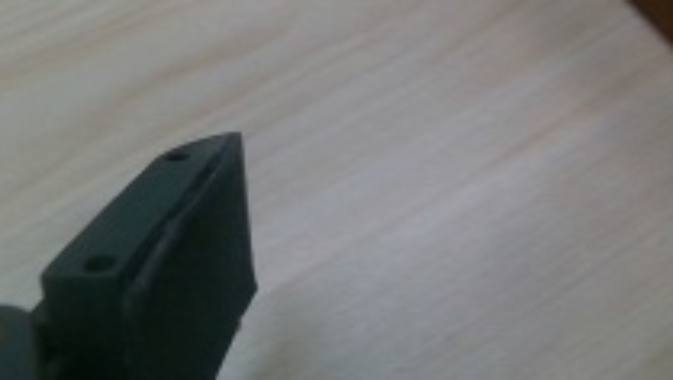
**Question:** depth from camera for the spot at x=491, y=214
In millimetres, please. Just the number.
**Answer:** 139

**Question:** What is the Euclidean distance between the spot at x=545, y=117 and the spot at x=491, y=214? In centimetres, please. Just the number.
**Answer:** 2.6

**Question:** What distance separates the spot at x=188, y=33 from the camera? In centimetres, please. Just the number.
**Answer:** 15.9

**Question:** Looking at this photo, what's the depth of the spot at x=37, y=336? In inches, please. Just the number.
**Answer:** 2.8

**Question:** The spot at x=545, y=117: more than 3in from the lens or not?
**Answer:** Yes.

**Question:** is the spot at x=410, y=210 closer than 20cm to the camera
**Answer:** Yes.

